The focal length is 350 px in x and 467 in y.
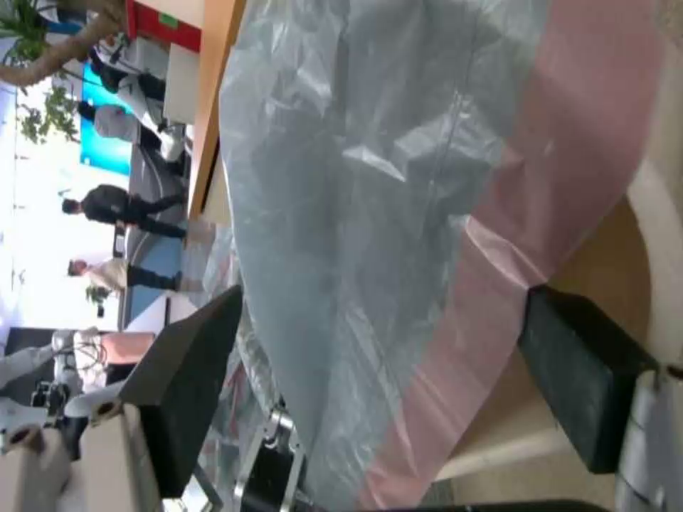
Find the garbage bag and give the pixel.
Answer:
(491, 284)

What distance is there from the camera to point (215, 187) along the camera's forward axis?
1.503ft

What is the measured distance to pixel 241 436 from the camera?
0.88 metres
